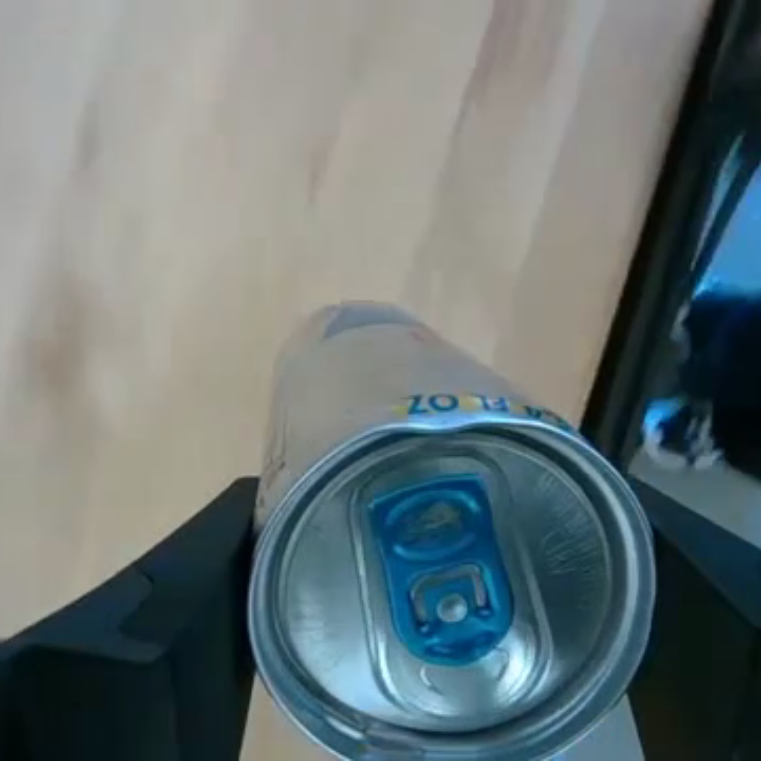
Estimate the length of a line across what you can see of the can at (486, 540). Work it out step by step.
True span ≈ 4.4 cm
Opposite edges: (259, 522), (651, 554)
Apparent span = √((651 − 259)² + (554 − 522)²) = 393 px
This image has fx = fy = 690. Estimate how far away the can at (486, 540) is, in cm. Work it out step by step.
Distance = focal length × true span ÷ apparent span = 690 × 4.4 ÷ 393 = 7.7 cm
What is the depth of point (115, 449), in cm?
27.4
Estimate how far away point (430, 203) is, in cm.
28.8
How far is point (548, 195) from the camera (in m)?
0.296
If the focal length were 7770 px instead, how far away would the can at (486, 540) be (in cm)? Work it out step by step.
Distance = focal length × true span ÷ apparent span = 7770 × 4.4 ÷ 393 = 87.0 cm
